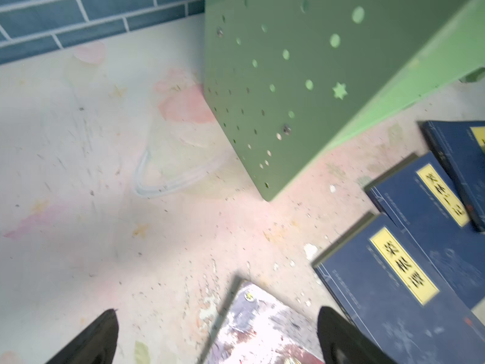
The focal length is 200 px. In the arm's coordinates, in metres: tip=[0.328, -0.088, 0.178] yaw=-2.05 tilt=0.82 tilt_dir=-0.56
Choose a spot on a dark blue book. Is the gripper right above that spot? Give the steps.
Dark blue book: pixel (391, 292)
Going straight down, the gripper lands at: (202, 294)
Gap right in the picture ≈ 0.242 m
Gap up in the picture ≈ 0.000 m
Picture right, in the arm's axes = (cos(yaw), sin(yaw)) = (cos(-2.05), sin(-2.05)) = (-0.461, -0.887)
Picture up, in the arm's axes = (-sin(yaw), cos(yaw)) = (0.887, -0.461)
Move = gap right × picture right + gap up × picture up = 0.242 × (-0.461, -0.887) + 0.000 × (0.887, -0.461) = (-0.112, -0.215) m
Target = tip + move = (0.328, -0.088) + (-0.112, -0.215) = (0.216, -0.303) m
Length of the move = √((-0.112)² + (-0.215)²) = 0.242 m
Lined up (within 0.02 m)? 0.242 ≥ 0.02, so no
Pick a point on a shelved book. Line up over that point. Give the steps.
Shelved book: pixel (413, 192)
Going straight down, the gripper lands at: (202, 294)
Gap right in the picture ≈ 0.319 m
Gap up in the picture ≈ 0.130 m
Picture right, in the arm's axes = (cos(yaw), sin(yaw)) = (cos(-2.05), sin(-2.05)) = (-0.461, -0.887)
Picture up, in the arm's axes = (-sin(yaw), cos(yaw)) = (0.887, -0.461)
Move = gap right × picture right + gap up × picture up = 0.319 × (-0.461, -0.887) + 0.130 × (0.887, -0.461) = (-0.032, -0.343) m
Target = tip + move = (0.328, -0.088) + (-0.032, -0.343) = (0.296, -0.431) m
Length of the move = √((-0.032)² + (-0.343)²) = 0.344 m
Lined up already (within 0.02 m)? 0.344 ≥ 0.02, so no
